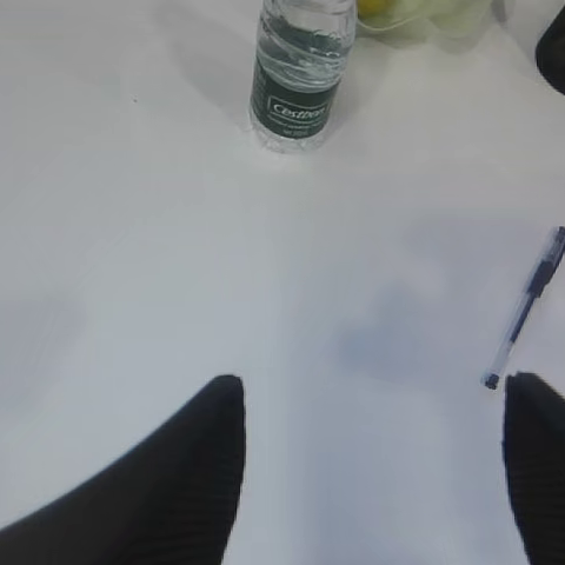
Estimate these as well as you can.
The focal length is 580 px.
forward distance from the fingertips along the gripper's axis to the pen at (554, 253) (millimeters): 329
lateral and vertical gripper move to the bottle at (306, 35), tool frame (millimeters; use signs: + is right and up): (-38, 75)
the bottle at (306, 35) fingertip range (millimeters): 270
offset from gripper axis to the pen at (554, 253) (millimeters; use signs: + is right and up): (145, -84)
